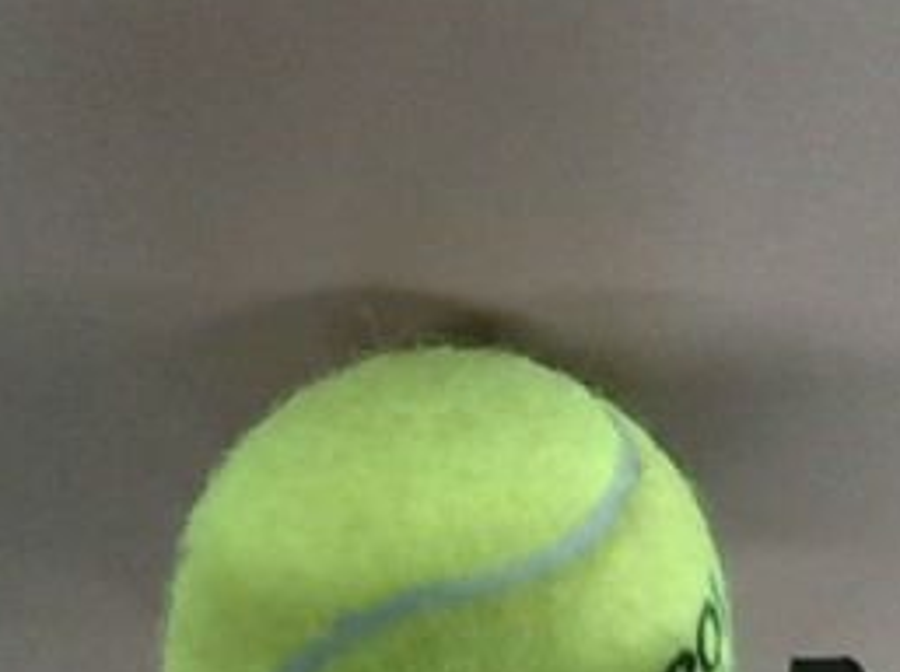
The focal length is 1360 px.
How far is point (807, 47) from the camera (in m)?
0.165
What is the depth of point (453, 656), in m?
0.136
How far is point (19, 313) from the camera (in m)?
0.180
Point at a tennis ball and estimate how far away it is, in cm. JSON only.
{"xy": [446, 642], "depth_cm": 13.7}
